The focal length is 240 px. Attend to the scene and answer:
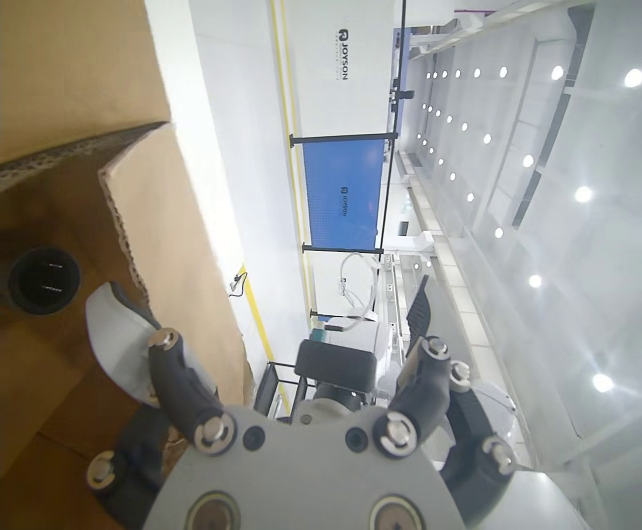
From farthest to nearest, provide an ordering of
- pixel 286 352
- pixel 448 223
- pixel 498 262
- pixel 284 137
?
pixel 448 223 > pixel 498 262 > pixel 286 352 > pixel 284 137

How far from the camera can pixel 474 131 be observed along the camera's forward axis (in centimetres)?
512.6

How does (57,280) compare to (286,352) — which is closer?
(57,280)

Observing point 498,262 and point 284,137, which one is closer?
point 284,137

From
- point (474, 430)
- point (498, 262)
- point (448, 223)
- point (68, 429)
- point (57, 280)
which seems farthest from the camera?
point (448, 223)

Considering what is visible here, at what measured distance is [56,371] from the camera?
214mm

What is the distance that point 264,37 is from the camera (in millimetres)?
1938

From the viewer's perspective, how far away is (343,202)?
3007 mm

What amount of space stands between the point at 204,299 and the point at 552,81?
5806 mm

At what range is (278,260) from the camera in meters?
2.757

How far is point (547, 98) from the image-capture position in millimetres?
3417

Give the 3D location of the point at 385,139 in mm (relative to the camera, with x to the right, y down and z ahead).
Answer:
(824, -1355, 2477)

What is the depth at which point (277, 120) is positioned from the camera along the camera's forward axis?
2.372 meters

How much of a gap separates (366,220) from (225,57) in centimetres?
218.6

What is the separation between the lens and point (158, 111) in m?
0.140

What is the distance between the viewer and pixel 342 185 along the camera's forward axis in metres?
2.874

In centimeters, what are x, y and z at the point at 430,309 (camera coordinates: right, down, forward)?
(5.4, 1.7, 10.3)

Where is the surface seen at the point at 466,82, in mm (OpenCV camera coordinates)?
(3687, -4316, 5224)

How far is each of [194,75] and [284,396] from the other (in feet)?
10.321

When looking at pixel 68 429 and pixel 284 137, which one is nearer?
pixel 68 429

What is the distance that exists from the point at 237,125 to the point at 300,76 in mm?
1070

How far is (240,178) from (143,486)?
200.7 centimetres

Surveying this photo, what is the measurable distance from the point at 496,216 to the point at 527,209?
670mm
